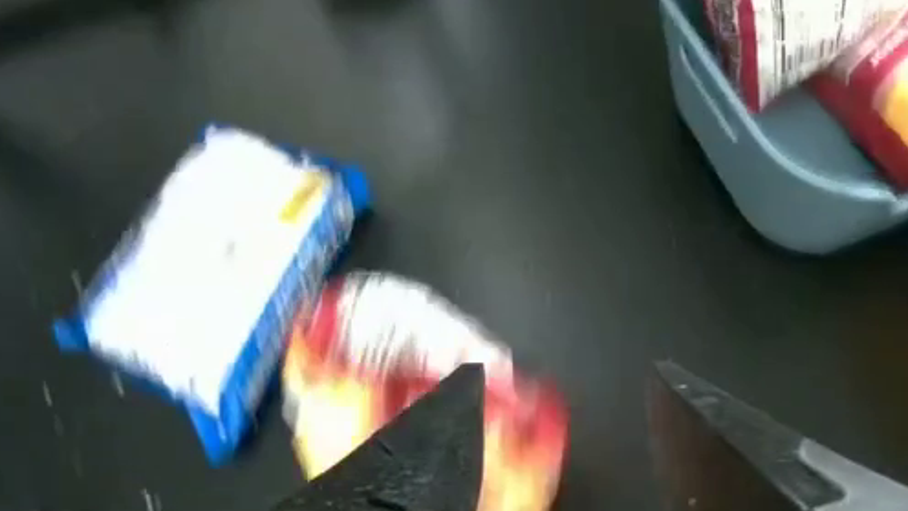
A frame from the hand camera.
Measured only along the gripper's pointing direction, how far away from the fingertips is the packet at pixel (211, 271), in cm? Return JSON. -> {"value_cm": 17.2}
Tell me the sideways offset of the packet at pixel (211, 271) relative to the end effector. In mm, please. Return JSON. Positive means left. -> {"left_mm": 159}
